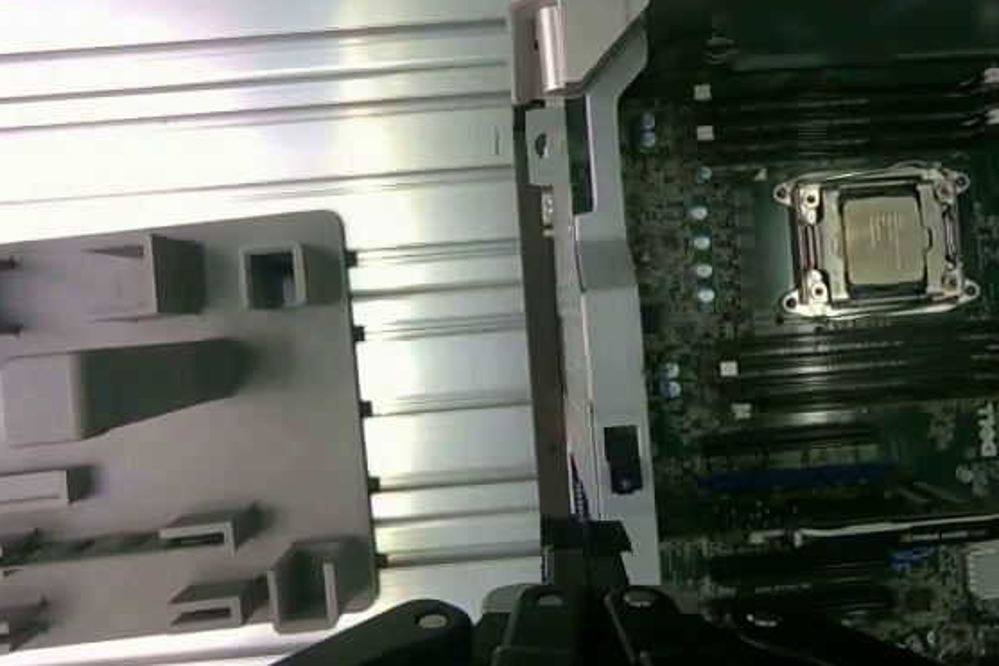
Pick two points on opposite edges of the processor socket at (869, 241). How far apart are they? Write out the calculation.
Physical size ~ 8.4 cm
Edges: (795, 248), (958, 234)
Size in pixels = sqrt((958 - 795)**2 + (248 - 234)**2) = 164 px
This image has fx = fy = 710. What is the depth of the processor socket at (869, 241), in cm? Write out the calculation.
Depth = focal length * physical size / size in pixels = 710 * 8.4 / 164 = 36.4 cm
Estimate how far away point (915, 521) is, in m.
0.29
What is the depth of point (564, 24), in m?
0.21
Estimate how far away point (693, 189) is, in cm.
36.1
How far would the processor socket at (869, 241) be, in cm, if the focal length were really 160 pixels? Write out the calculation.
Depth = focal length * physical size / size in pixels = 160 * 8.4 / 164 = 8.2 cm
